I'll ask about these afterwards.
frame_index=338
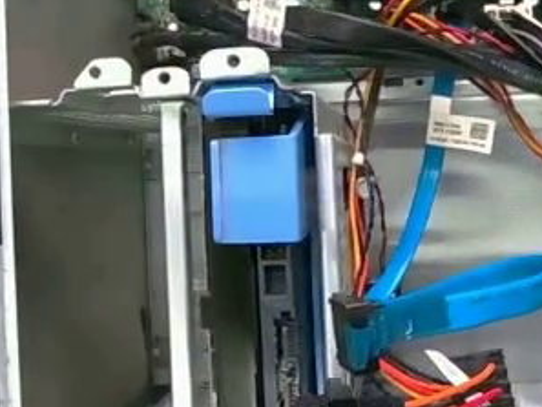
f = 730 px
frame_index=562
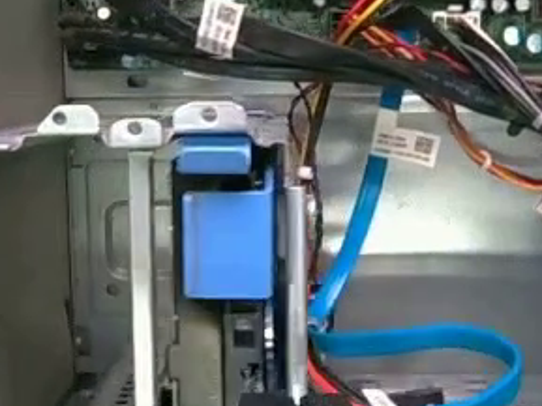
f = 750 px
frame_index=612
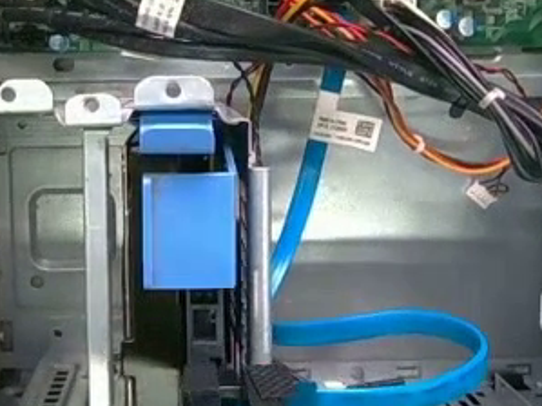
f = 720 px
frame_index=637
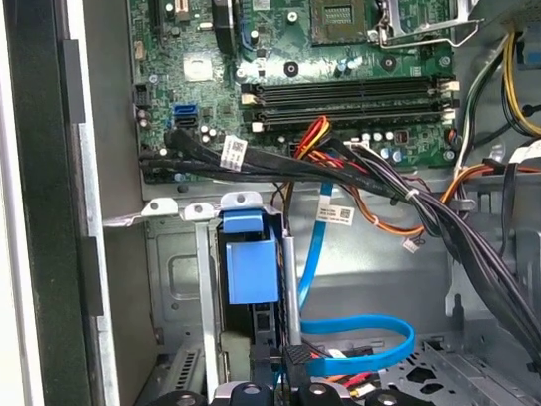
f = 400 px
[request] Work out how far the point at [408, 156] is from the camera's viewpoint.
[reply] That's 31.2 centimeters.
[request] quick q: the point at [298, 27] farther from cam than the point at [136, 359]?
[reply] yes
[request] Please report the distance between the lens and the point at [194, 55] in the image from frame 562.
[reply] Looks like 25.0 centimeters.
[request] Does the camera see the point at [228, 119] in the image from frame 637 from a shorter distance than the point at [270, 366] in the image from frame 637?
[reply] no
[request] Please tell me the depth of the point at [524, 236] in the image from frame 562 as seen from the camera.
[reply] 33.8 centimeters or so.
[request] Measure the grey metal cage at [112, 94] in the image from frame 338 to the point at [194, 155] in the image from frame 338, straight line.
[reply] Estimated: 2.9 centimeters.
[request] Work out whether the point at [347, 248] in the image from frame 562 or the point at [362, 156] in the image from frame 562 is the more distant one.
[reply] the point at [362, 156] in the image from frame 562
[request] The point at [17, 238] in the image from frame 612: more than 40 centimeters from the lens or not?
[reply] no
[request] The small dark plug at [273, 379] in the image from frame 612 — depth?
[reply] The camera is 16.2 centimeters from the small dark plug at [273, 379] in the image from frame 612.
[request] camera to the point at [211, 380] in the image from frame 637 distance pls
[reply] Depth: 17.0 centimeters.
